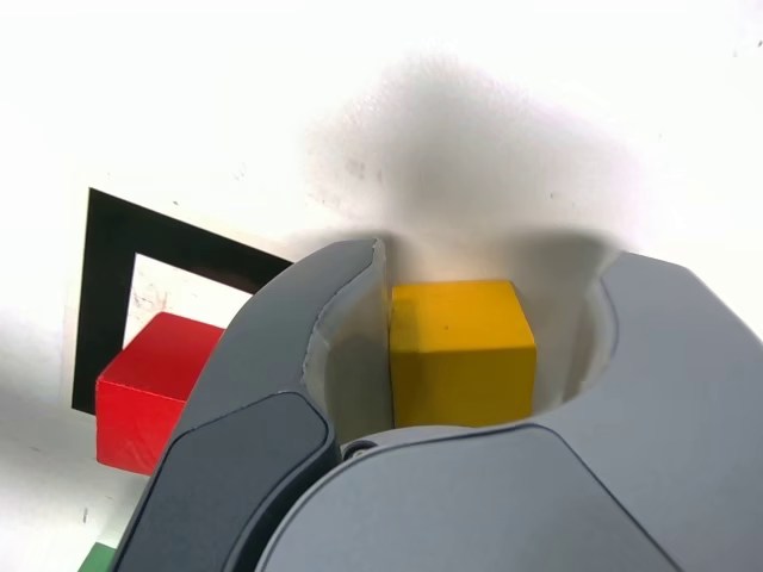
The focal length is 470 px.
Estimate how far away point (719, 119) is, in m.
0.13
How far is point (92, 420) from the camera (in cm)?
20.4
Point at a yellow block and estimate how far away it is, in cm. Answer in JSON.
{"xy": [461, 344], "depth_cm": 12.6}
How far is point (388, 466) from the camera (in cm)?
5.9
